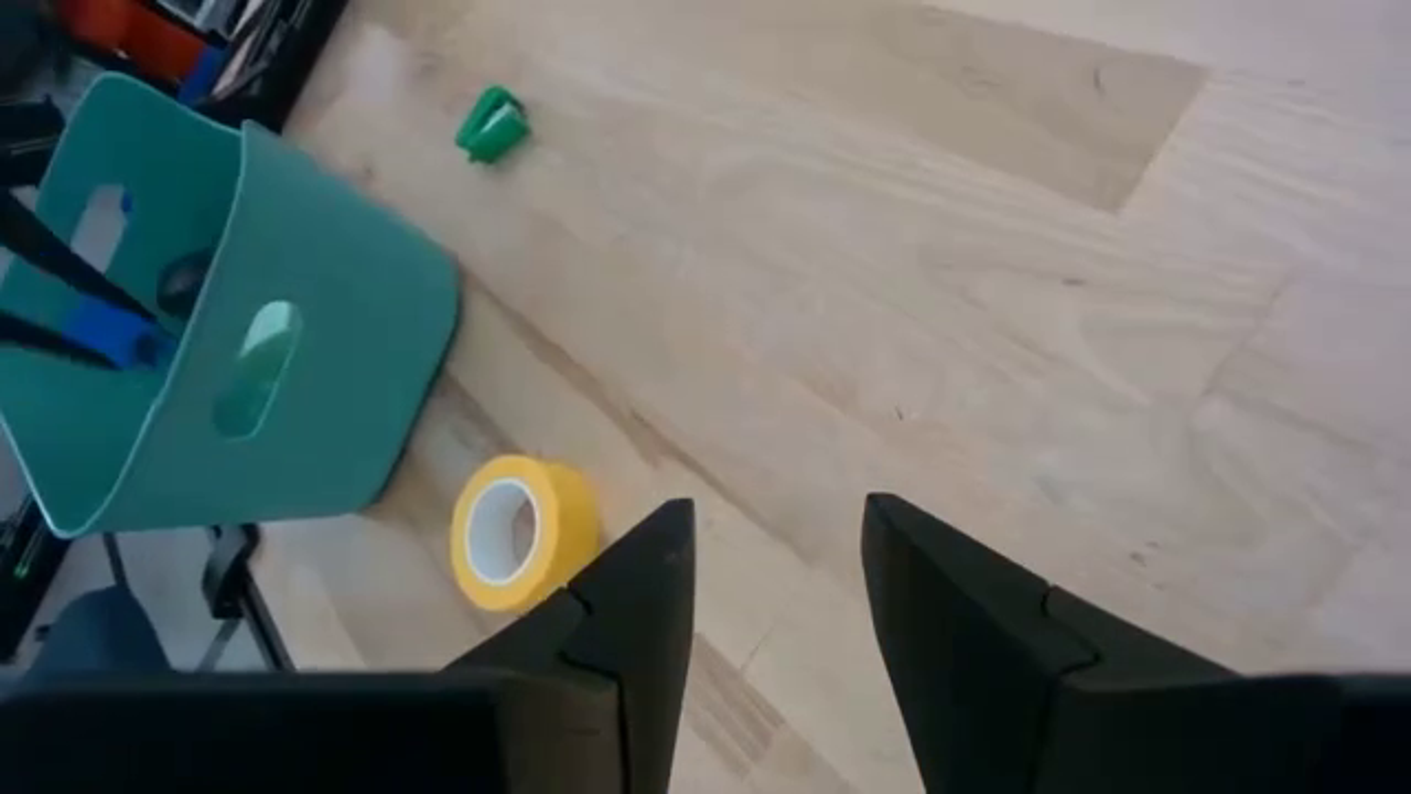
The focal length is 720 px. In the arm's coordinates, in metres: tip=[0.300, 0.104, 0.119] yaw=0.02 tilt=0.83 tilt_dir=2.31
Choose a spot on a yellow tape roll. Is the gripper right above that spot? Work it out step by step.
Yellow tape roll: at (508, 583)
Spot straight below the gripper: (994, 545)
Error right in the picture ≈ -0.175 m
Error up in the picture ≈ -0.013 m
Picture right, in the arm's axes = (cos(yaw), sin(yaw)) = (cos(0.02), sin(0.02)) = (1.000, 0.020)
Picture up, in the arm's axes = (-sin(yaw), cos(yaw)) = (-0.020, 1.000)
Move = error right · picture right + error up · picture up = -0.175 · (1.000, 0.020) + (-0.013) · (-0.020, 1.000) = (-0.175, -0.017) m
Goal = tip + move = (0.300, 0.104) + (-0.175, -0.017) = (0.125, 0.087) m
Length of the move = √((-0.175)² + (-0.017)²) = 0.176 m
Lined up (within 0.02 m)? 0.176 ≥ 0.02, so no
